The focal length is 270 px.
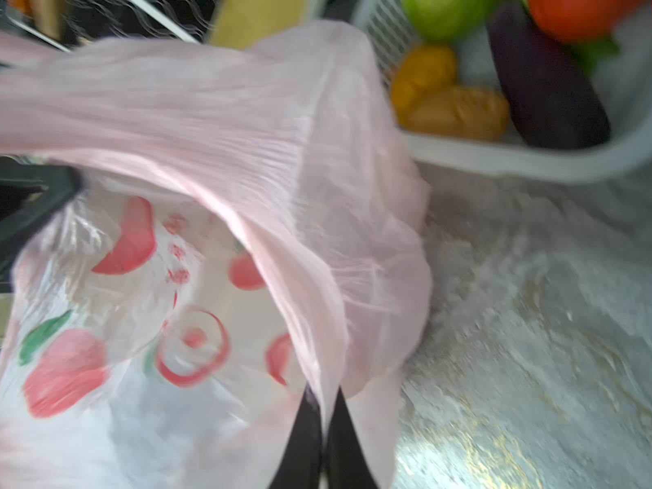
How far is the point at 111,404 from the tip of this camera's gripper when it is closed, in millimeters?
137

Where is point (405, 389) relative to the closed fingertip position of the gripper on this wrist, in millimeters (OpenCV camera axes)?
(82, 88, 184)

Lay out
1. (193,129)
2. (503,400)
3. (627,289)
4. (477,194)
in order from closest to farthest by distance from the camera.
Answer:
(193,129), (627,289), (503,400), (477,194)

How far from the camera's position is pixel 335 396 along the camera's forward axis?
80 mm

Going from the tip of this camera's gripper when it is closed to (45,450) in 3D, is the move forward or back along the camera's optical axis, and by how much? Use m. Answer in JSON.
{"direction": "forward", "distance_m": 0.048}

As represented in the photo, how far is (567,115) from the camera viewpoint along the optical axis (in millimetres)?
196

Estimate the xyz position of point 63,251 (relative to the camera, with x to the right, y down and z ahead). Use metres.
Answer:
(-0.149, 0.004, 0.153)

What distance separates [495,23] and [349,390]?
1.087ft

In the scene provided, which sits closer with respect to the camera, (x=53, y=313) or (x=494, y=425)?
(x=53, y=313)

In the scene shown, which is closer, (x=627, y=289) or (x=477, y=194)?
(x=627, y=289)

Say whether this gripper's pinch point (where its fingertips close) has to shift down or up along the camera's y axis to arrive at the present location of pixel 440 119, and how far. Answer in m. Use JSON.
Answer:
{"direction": "up", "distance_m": 0.152}

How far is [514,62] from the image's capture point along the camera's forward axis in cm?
23.1

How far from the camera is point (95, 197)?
15.8cm

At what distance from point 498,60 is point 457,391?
0.283 m

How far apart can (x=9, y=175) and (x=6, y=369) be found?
0.320 ft

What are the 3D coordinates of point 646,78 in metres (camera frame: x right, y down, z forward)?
(0.228, -0.110, 0.196)

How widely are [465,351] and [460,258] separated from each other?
0.080 meters

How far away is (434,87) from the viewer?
0.904ft

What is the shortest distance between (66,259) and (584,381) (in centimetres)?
34.5

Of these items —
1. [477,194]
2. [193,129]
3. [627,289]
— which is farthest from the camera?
[477,194]

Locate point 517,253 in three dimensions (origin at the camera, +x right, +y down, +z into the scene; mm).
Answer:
(167, 7, 241)

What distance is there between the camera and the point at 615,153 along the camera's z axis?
13.4 cm

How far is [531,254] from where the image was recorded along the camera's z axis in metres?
0.234

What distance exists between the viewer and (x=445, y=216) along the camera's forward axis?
29.0 centimetres

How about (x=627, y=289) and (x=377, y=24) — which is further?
(x=377, y=24)

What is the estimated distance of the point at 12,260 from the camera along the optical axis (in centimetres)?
15.0

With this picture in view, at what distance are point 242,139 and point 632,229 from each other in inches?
10.64
